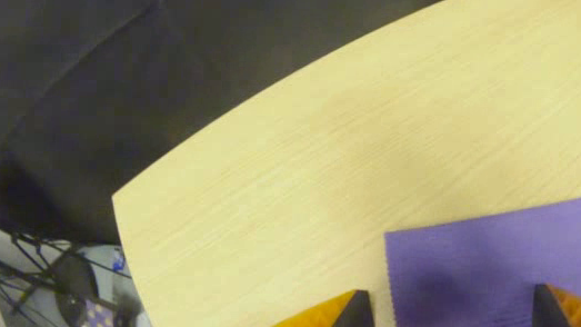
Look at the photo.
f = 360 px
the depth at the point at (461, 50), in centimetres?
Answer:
That's 21 centimetres.
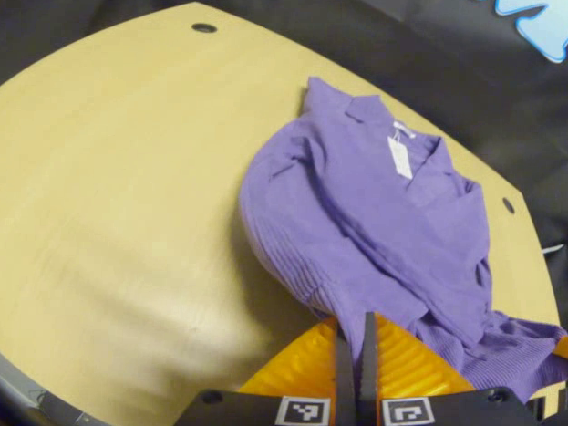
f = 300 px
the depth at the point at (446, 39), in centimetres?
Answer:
That's 52 centimetres.
